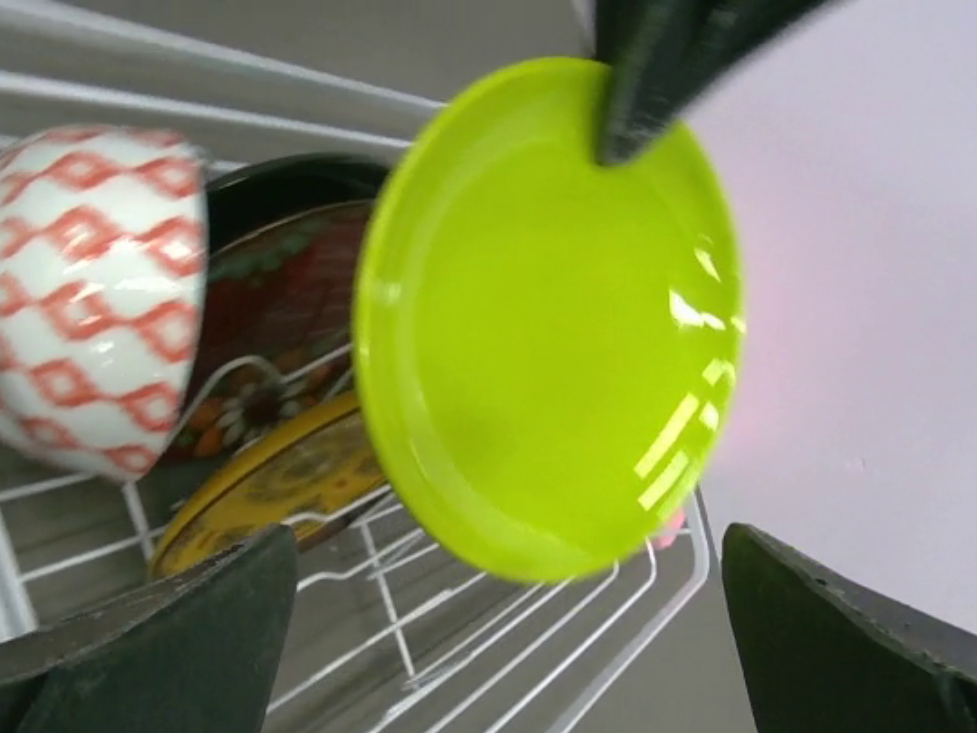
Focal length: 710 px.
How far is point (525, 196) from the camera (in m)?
0.204
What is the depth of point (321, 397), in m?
0.353
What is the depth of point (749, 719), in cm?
80.8
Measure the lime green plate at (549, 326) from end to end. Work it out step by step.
Real span ≈ 14.4 cm
Edges: (534, 61), (560, 580)
Span in pixels = sqrt((560 - 534)^2 + (580 - 61)^2) = 520 px
